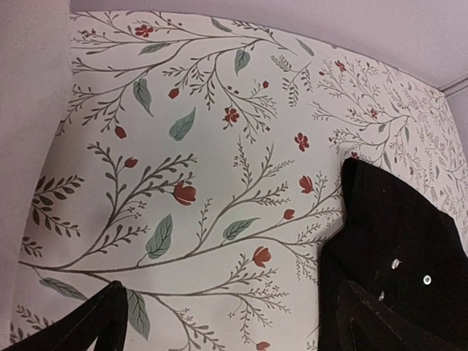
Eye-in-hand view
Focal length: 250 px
the cloth seen at (397,246) lateral offset from the gripper axis:
Right 0.177 m
the cloth seen at (397,246) along-axis offset from the fingertips:
0.101 m
